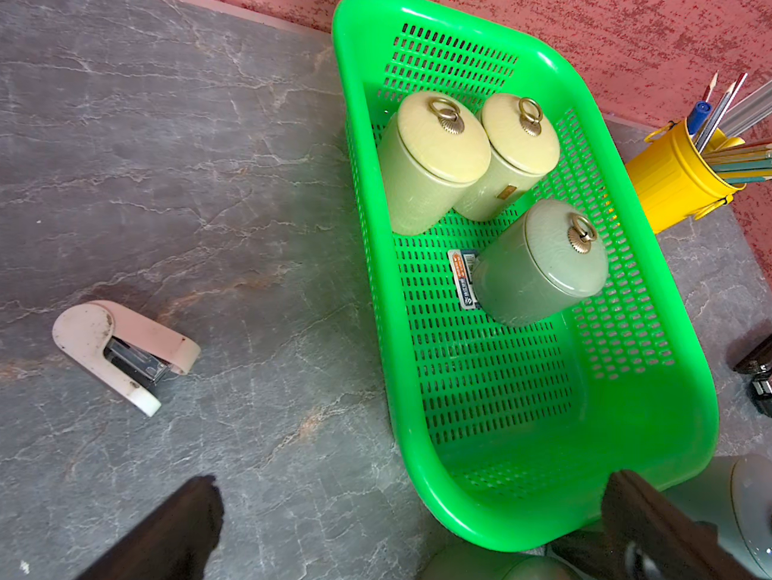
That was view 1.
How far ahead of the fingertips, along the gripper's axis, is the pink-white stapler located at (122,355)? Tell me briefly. 116 mm in the pointing direction.
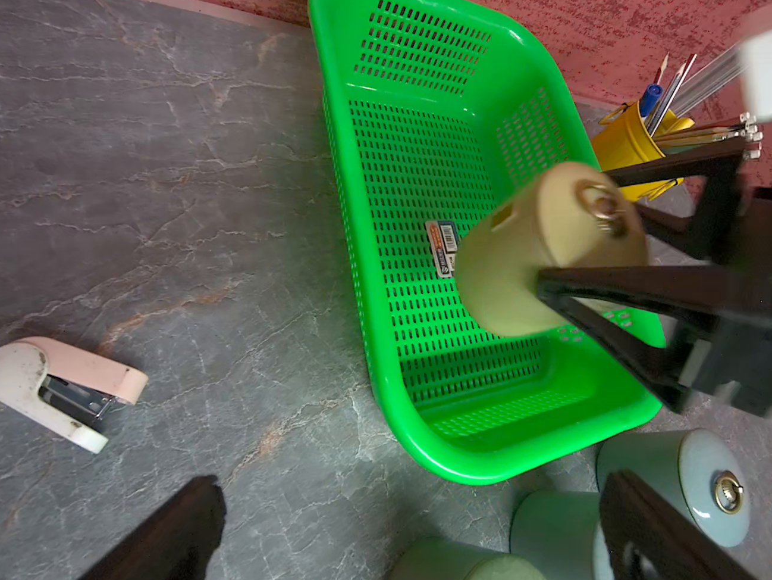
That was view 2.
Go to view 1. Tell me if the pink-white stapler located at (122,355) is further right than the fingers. No
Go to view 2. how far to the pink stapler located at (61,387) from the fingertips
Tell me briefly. Looks like 219 mm.
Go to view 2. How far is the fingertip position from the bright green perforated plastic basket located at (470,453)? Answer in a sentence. That's about 140 mm.
